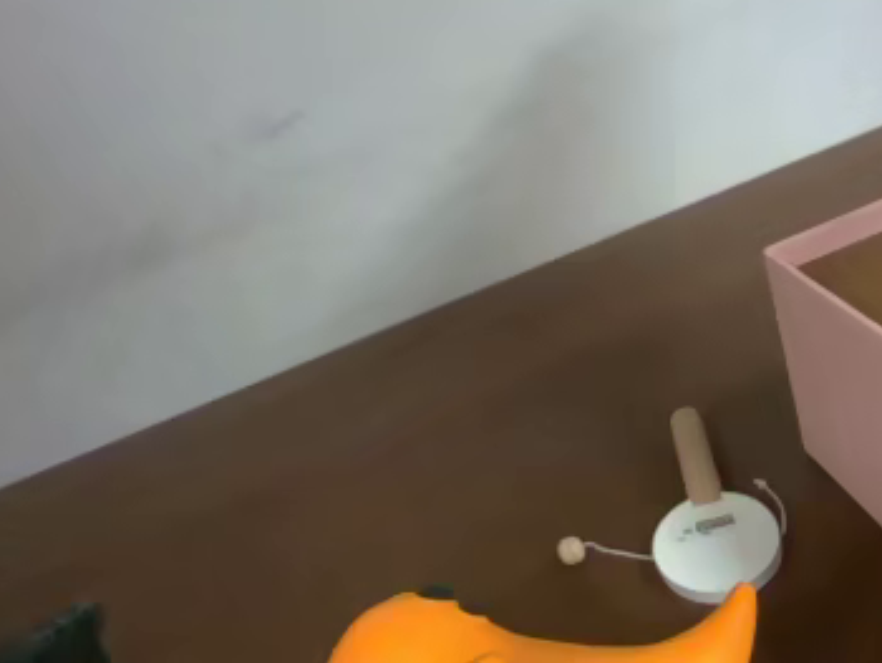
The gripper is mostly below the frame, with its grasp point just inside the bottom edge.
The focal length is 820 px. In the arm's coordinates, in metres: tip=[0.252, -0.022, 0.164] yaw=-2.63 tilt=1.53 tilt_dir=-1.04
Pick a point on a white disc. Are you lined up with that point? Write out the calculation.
White disc: at (719, 538)
Going straight down, the gripper lands: below the picture
Gap right in the picture ≈ 0.028 m
Gap up in the picture ≈ 0.180 m
Picture right, in the arm's axes = (cos(yaw), sin(yaw)) = (cos(-2.63), sin(-2.63)) = (-0.872, -0.490)
Picture up, in the arm's axes = (-sin(yaw), cos(yaw)) = (0.490, -0.872)
Move = gap right × picture right + gap up × picture up = 0.028 × (-0.872, -0.490) + 0.180 × (0.490, -0.872) = (0.064, -0.171) m
New position = tip + move = (0.252, -0.022) + (0.064, -0.171) = (0.316, -0.193) m
Distance to move = √(0.064² + (-0.171)²) = 0.183 m
Lined up (within 0.02 m)? 0.183 ≥ 0.02, so no
